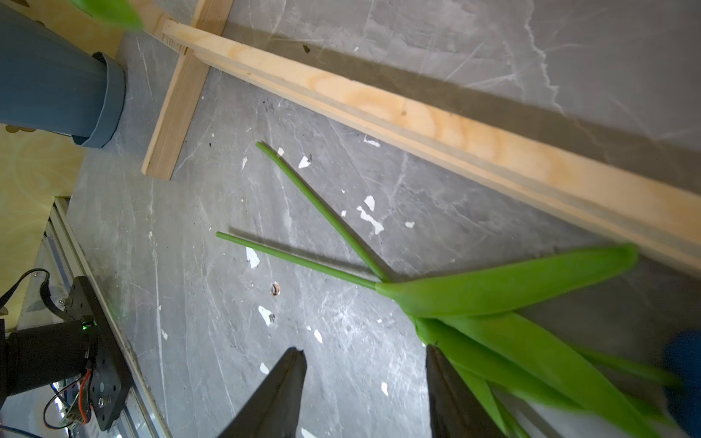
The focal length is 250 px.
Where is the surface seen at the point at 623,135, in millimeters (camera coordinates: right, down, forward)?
(121, -36, 113)

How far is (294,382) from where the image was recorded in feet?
0.304

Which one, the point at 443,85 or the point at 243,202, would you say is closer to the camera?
the point at 443,85

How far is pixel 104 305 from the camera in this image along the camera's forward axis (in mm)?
323

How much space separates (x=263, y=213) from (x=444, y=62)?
17.0 centimetres

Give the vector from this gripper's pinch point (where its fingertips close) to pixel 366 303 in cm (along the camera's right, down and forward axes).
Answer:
(0.5, 0.0, 6.6)

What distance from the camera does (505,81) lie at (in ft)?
0.448

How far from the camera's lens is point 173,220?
273mm

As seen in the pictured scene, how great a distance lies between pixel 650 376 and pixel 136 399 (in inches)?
16.52

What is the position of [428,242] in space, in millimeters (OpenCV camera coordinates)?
(42, 12, 147)

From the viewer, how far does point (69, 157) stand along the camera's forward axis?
17.35 inches

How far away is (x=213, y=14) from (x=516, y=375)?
0.367m

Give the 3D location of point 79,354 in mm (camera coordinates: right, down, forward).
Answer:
(-327, 146, 288)

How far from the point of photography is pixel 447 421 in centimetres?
6.6

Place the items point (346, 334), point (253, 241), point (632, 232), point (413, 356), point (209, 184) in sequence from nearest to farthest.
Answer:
1. point (632, 232)
2. point (413, 356)
3. point (346, 334)
4. point (253, 241)
5. point (209, 184)

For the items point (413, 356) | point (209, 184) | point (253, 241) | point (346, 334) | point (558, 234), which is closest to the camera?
point (558, 234)

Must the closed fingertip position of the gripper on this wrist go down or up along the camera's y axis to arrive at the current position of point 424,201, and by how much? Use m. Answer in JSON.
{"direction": "up", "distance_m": 0.061}

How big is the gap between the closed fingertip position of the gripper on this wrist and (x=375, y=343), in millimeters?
65

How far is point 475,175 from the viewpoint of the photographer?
0.413ft

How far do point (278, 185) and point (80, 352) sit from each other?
12.70 inches

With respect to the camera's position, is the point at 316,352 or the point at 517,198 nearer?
the point at 517,198

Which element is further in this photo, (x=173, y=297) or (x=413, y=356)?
(x=173, y=297)

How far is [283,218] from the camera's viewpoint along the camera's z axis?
200 mm

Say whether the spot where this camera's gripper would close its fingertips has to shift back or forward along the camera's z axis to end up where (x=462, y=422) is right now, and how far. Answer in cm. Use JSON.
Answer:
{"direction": "back", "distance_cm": 3.4}

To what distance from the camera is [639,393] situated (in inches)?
3.99

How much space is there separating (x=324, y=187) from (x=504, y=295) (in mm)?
129

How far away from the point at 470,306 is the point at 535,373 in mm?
32
